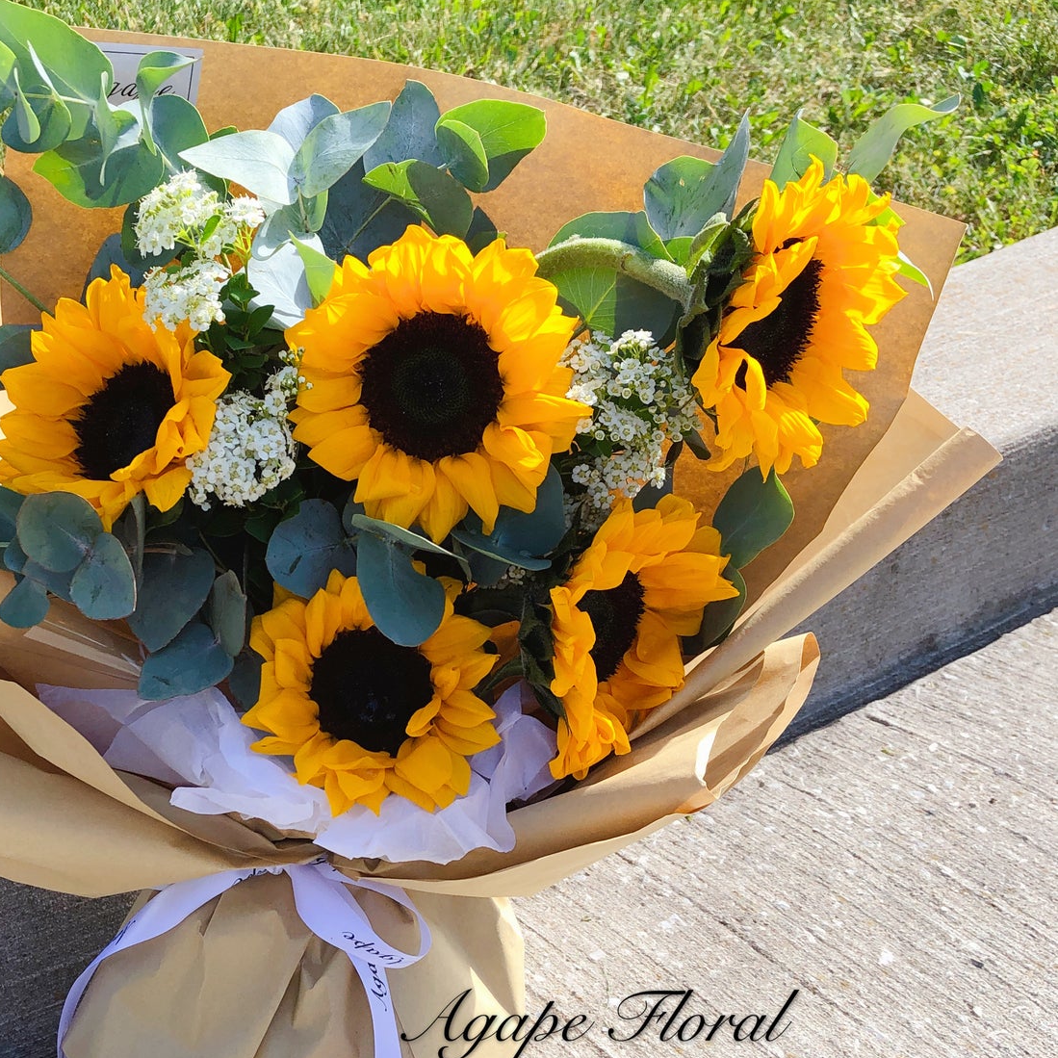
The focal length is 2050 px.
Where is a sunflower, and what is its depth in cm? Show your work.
Pixel: (801, 320)
Edge pixels: (754, 455), (851, 174)
Apparent size = √((851 − 754)² + (455 − 174)²) = 297 px
Physical size ≈ 12.2 cm
Depth = focal length × physical size / apparent size = 2050 × 12.2 / 297 = 84.2 cm
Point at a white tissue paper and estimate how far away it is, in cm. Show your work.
Pixel: (288, 804)
Edge pixels: (41, 699), (546, 787)
Apparent size = √((546 − 41)² + (787 − 699)²) = 513 px
Physical size ≈ 24.0 cm
Depth = focal length × physical size / apparent size = 2050 × 24.0 / 513 = 95.9 cm
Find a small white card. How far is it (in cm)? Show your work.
Pixel: (132, 64)
Edge pixels: (113, 69), (197, 76)
Apparent size = √((197 − 113)² + (76 − 69)²) = 84 px
Physical size ≈ 4.0 cm
Depth = focal length × physical size / apparent size = 2050 × 4.0 / 84 = 97.6 cm
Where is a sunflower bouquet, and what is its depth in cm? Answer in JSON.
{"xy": [343, 571], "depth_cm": 90.6}
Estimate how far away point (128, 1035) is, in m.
1.08
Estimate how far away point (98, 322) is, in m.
0.85
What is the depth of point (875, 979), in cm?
137.2
